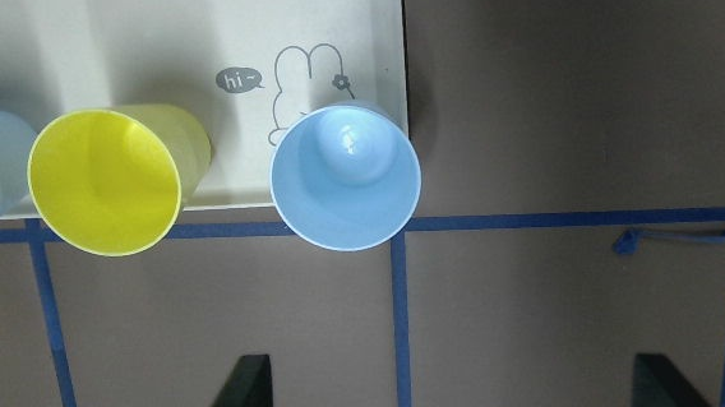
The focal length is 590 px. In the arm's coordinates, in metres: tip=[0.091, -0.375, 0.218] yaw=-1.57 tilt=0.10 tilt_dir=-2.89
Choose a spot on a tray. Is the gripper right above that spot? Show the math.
Tray: at (257, 17)
Spot straight below the gripper: (423, 167)
Gap right in the picture ≈ -0.100 m
Gap up in the picture ≈ 0.098 m
Picture right, in the arm's axes = (cos(yaw), sin(yaw)) = (cos(-1.57), sin(-1.57)) = (0.001, -1.000)
Picture up, in the arm's axes = (-sin(yaw), cos(yaw)) = (1.000, 0.001)
Move = gap right × picture right + gap up × picture up = -0.100 × (0.001, -1.000) + 0.098 × (1.000, 0.001) = (0.098, 0.100) m
Goal = tip + move = (0.091, -0.375) + (0.098, 0.100) = (0.189, -0.275) m
Distance to move = √(0.098² + 0.100²) = 0.140 m
Lined up (within 0.02 m)? 0.140 ≥ 0.02, so no
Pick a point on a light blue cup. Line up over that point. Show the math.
Light blue cup: at (18, 135)
Spot straight below the gripper: (423, 167)
Gap right in the picture ≈ -0.243 m
Gap up in the picture ≈ 0.031 m
Picture right, in the arm's axes = (cos(yaw), sin(yaw)) = (cos(-1.57), sin(-1.57)) = (0.001, -1.000)
Picture up, in the arm's axes = (-sin(yaw), cos(yaw)) = (1.000, 0.001)
Move = gap right × picture right + gap up × picture up = -0.243 × (0.001, -1.000) + 0.031 × (1.000, 0.001) = (0.031, 0.243) m
Goal = tip + move = (0.091, -0.375) + (0.031, 0.243) = (0.122, -0.132) m
Distance to move = √(0.031² + 0.243²) = 0.245 m
Lined up already (within 0.02 m)? 0.245 ≥ 0.02, so no
